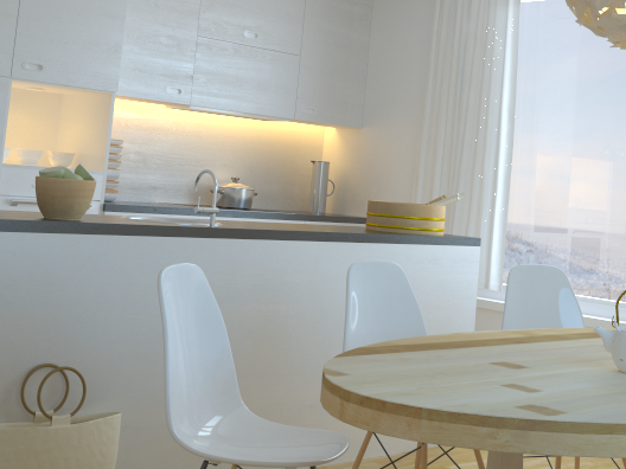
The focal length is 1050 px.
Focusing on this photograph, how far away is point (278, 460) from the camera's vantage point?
2.72 metres

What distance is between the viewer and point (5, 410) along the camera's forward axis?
3.56 meters

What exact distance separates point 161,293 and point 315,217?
3.98 meters

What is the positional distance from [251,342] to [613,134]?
2653 millimetres

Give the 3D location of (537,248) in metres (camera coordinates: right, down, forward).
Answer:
(1.32, 0.08, 6.14)

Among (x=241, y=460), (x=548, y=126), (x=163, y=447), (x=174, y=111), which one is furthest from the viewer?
(x=174, y=111)

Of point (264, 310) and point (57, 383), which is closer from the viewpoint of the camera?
point (57, 383)

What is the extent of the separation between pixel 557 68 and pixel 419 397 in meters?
4.25

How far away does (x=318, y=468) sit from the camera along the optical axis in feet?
14.6

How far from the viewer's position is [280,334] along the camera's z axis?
4270 mm

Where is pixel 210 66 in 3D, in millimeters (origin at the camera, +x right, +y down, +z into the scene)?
(-620, -1009, 6328)

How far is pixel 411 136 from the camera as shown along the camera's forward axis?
6.81 meters

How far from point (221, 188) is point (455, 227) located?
1.51m

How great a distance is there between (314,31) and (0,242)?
3.74m

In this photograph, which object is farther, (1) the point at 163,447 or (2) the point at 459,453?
(2) the point at 459,453

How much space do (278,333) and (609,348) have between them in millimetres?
1794

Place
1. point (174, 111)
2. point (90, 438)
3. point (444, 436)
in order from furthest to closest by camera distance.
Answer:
point (174, 111)
point (90, 438)
point (444, 436)

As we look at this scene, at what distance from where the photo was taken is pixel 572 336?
3.34m

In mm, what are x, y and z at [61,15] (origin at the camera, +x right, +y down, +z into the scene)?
(-1304, -1132, 5461)

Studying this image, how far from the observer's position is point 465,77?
250 inches

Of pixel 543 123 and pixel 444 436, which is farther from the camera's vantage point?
pixel 543 123

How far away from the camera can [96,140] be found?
229 inches

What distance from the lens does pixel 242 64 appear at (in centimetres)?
647
